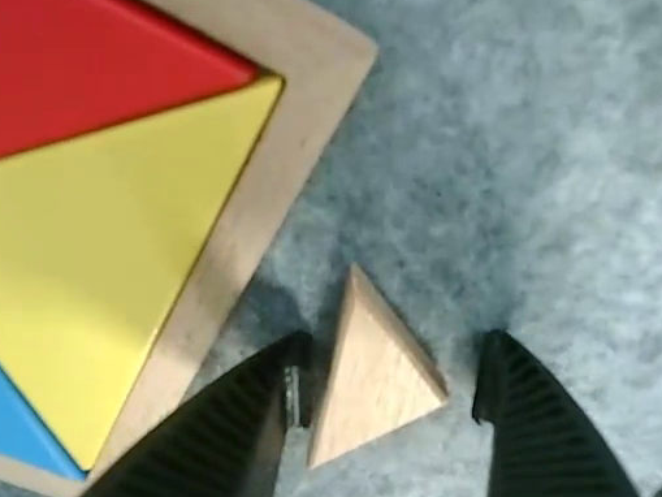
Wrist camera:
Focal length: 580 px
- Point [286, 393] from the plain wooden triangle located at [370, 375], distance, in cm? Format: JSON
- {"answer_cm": 1.6}
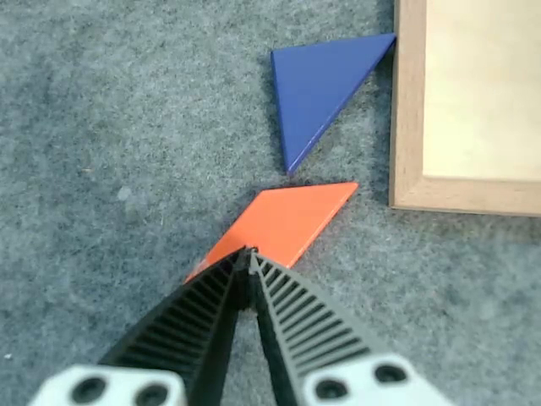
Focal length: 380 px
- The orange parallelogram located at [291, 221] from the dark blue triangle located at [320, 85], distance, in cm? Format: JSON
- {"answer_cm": 5.1}
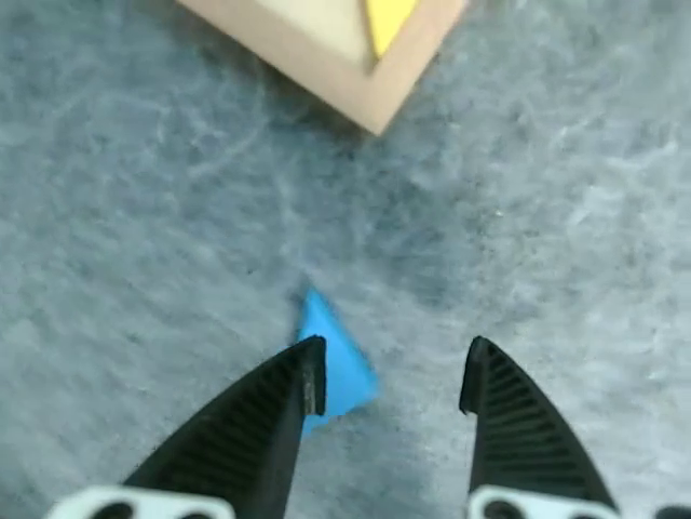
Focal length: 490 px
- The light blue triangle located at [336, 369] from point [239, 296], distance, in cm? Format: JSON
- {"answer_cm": 3.4}
